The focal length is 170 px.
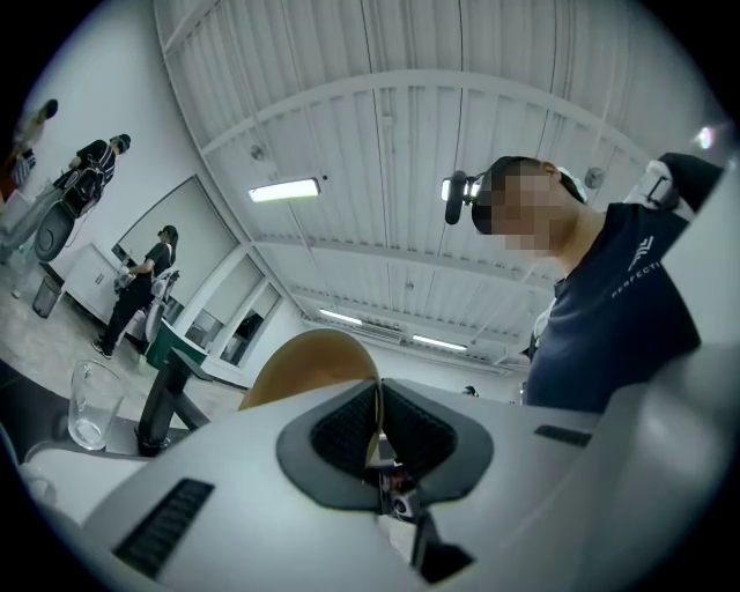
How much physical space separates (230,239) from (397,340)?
4.464 meters

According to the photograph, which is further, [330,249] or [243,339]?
[243,339]

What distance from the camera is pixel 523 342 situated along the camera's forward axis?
285.2cm

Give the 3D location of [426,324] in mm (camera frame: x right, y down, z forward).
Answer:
(1122, 614, 3571)

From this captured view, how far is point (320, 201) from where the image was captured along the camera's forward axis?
2156 mm

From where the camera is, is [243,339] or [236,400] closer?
[236,400]

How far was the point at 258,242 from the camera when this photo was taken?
3069mm

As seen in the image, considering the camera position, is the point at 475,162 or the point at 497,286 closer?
the point at 475,162

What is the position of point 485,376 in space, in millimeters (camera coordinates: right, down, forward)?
(3124, 2265, 4124)

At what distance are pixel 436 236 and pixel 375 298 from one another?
197.6cm

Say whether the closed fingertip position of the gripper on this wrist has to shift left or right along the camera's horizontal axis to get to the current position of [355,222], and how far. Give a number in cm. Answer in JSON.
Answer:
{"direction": "left", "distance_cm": 24.6}

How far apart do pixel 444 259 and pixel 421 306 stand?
136.8 cm

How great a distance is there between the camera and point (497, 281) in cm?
200.9

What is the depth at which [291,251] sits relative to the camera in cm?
324.8

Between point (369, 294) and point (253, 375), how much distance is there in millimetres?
3491

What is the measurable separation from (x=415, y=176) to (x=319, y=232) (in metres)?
1.718

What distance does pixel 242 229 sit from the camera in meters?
2.947

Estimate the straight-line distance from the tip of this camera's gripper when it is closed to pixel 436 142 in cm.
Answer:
189.2

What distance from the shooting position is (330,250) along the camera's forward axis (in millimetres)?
2651

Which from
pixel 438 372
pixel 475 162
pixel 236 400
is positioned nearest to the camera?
pixel 475 162

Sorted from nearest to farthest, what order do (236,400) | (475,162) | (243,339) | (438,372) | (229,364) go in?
(475,162)
(236,400)
(229,364)
(243,339)
(438,372)

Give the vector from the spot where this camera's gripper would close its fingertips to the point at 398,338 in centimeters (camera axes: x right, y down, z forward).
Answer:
(64.8, 105.6, 429.1)

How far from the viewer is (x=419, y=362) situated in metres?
4.550

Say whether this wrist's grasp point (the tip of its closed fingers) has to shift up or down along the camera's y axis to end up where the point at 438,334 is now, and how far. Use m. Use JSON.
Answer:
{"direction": "down", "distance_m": 0.874}

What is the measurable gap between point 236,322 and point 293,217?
2608 mm

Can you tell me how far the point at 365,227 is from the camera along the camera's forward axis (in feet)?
7.534

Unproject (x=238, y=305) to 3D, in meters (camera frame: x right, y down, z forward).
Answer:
(-2.986, 0.235, 3.330)
